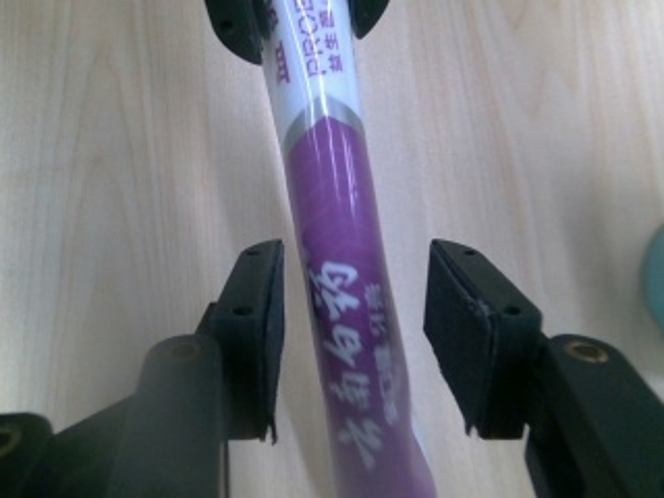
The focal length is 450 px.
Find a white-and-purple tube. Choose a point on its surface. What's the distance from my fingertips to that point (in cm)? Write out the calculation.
Where the fingertips would meet: at (352, 274), depth ~ 11.2 cm
White-and-purple tube: at (380, 465), depth ~ 8.2 cm
Ahead = object depth - fingertip depth = 8.2 - 11.2 = -3.0 cm
Right of the fingertips ~ 0.3 cm
Down from the fingertips ~ 3.3 cm
Distance = sqrt(ahead**2 + right**2 + down**2) = sqrt((-3.0)**2 + 0.3**2 + 3.3**2) = 4.5 cm
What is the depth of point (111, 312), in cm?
14.8
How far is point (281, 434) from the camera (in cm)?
15.1
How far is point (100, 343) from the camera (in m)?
0.145
